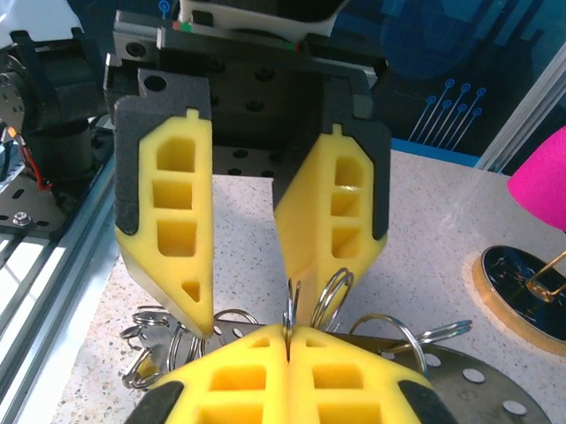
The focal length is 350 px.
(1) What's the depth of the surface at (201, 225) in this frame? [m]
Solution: 0.098 meters
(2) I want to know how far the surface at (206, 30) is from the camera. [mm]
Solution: 115 millimeters
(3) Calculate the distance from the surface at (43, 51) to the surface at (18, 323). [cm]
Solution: 22.5 centimeters
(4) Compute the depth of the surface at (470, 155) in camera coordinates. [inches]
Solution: 31.1 inches
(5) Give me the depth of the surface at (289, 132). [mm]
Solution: 143 millimeters
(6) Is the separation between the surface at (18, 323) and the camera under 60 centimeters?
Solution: Yes
